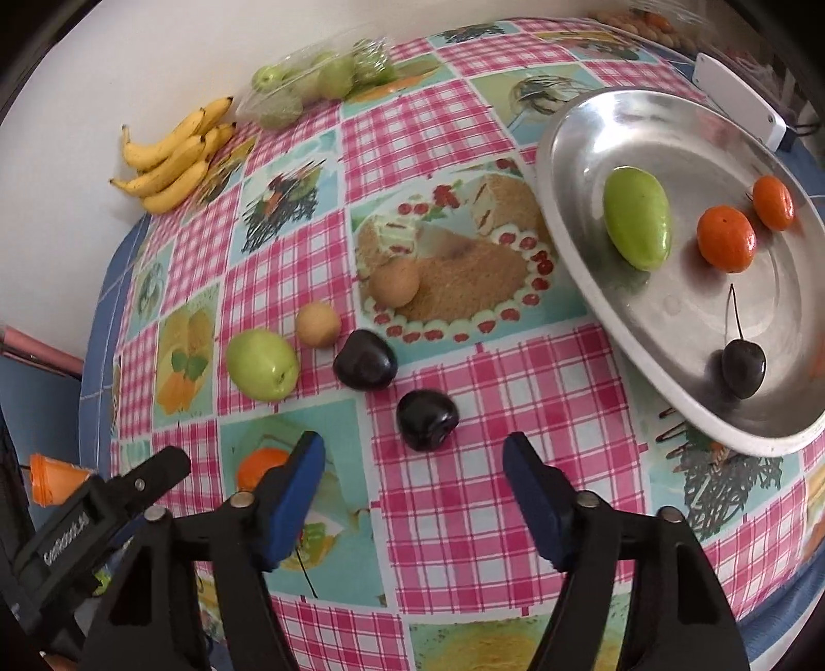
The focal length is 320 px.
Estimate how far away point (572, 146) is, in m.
0.131
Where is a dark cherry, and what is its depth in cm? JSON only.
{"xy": [425, 413], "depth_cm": 12.6}
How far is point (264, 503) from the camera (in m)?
0.073
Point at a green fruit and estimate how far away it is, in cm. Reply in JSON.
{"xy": [637, 208], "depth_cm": 10.2}
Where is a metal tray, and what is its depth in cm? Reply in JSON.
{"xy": [671, 320], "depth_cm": 11.4}
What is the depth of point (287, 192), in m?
0.233
